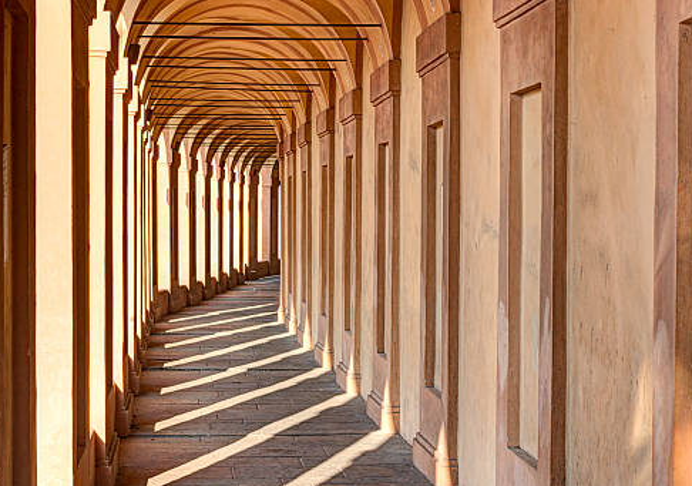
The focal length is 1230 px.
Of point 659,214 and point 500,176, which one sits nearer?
point 659,214

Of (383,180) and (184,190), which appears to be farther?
(184,190)

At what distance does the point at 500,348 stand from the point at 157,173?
2516cm

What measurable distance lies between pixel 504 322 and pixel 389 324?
6.06 meters

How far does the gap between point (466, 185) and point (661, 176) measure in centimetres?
540

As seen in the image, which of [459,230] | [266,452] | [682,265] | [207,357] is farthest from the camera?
[207,357]

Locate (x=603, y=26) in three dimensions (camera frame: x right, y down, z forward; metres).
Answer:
(1.55, -1.30, 7.34)

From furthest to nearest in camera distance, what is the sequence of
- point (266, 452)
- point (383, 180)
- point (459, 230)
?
1. point (383, 180)
2. point (266, 452)
3. point (459, 230)

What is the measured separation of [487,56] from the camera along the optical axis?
10541mm

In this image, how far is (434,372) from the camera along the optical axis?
12959 mm

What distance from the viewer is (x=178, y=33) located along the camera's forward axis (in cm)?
2320

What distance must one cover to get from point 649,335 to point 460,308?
528 cm

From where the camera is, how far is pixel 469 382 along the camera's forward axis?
11.2 metres

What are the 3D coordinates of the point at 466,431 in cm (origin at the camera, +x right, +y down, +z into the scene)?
(111, 173, 1133)

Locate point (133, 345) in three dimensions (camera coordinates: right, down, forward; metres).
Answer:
(-3.35, 1.61, 19.47)

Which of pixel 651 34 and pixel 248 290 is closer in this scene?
pixel 651 34

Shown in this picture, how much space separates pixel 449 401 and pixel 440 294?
1371 millimetres

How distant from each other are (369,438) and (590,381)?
25.1ft

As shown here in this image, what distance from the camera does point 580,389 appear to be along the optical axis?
776 centimetres

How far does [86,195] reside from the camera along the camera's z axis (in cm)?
990

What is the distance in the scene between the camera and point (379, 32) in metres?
16.3

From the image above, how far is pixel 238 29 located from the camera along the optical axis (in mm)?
25000

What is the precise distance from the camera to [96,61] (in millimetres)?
11425
